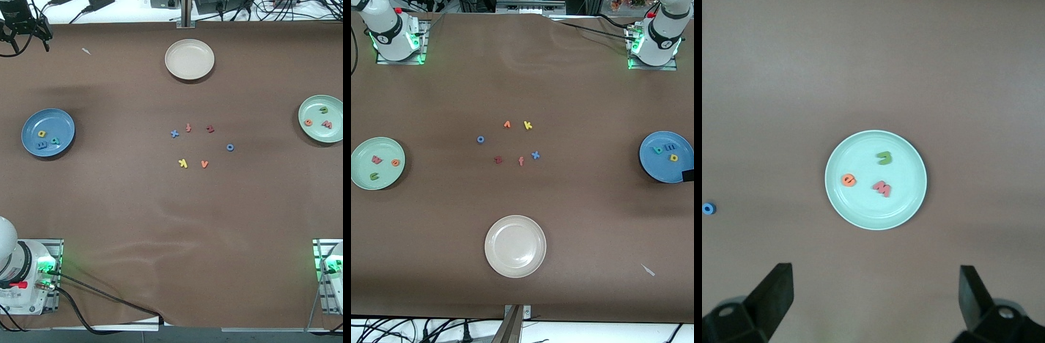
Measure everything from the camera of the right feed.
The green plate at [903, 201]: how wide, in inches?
7.9 inches.

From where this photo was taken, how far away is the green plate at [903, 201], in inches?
22.6 inches.

